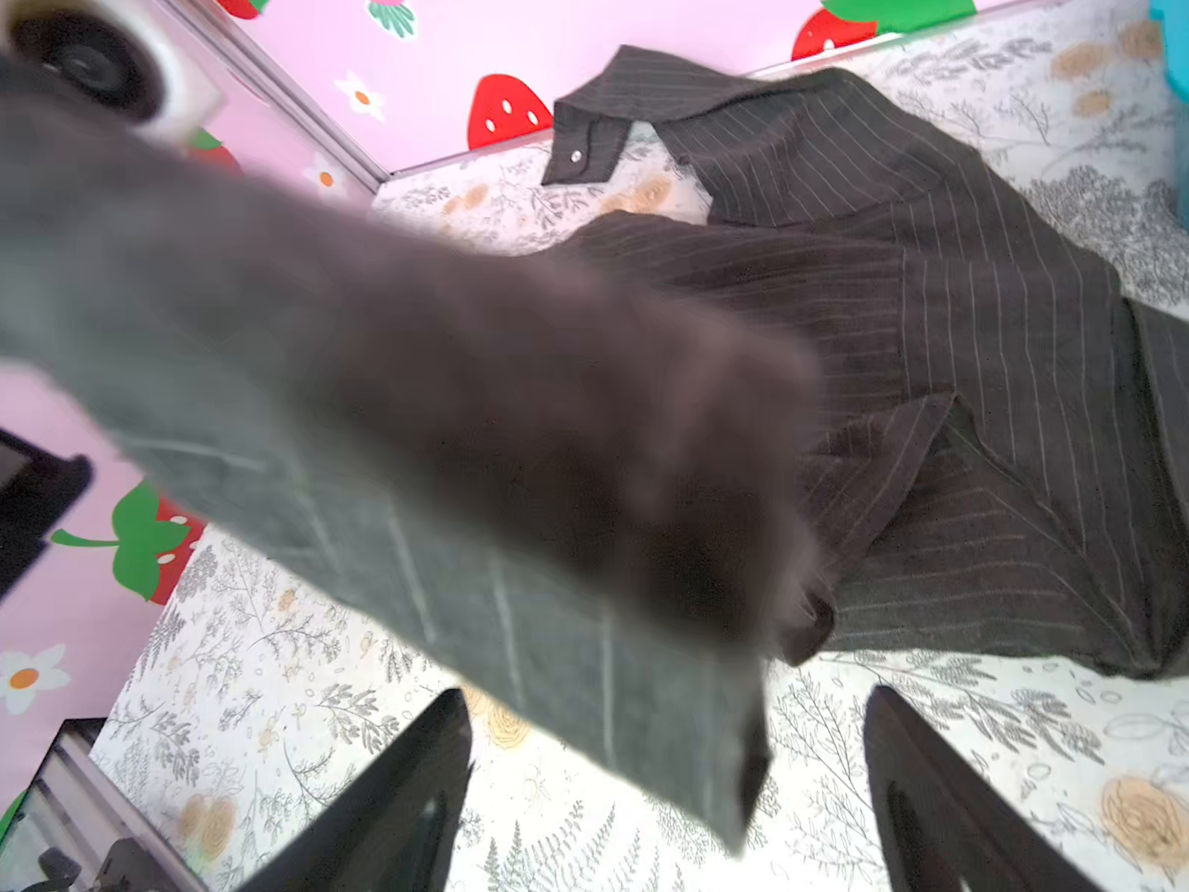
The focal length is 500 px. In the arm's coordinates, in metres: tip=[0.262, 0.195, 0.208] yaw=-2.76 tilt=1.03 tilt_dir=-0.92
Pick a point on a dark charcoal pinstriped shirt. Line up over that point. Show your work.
Dark charcoal pinstriped shirt: at (1030, 473)
Spot straight below the gripper: (823, 725)
Error right in the image ≈ 0.116 m
Error up in the image ≈ 0.098 m
Image right, in the arm's axes = (cos(yaw), sin(yaw)) = (cos(-2.76), sin(-2.76)) = (-0.928, -0.372)
Image up, in the arm's axes = (-sin(yaw), cos(yaw)) = (0.372, -0.928)
Move = error right × image right + error up × image up = 0.116 × (-0.928, -0.372) + 0.098 × (0.372, -0.928) = (-0.071, -0.134) m
Target = tip + move = (0.262, 0.195) + (-0.071, -0.134) = (0.191, 0.061) m
Distance to move = √((-0.071)² + (-0.134)²) = 0.152 m
Lined up before the move (within 0.02 m)? 0.152 ≥ 0.02, so no
